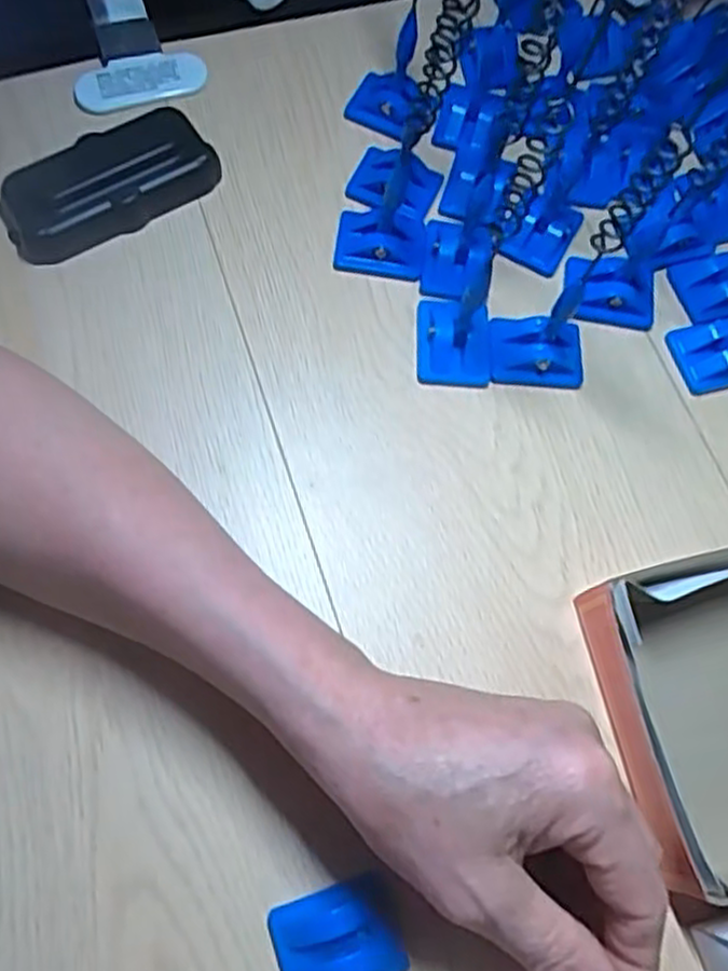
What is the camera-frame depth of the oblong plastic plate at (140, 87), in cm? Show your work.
Opposite edges: (73, 96), (205, 65)
Real size parallel to the image plane ≈ 7.5 cm
Size in pixels = √((205 − 73)² + (96 − 65)²) = 136 px
Focal length ≈ 770 px
Distance = focal length × real size / size in pixels = 770 × 7.5 / 136 = 42.5 cm
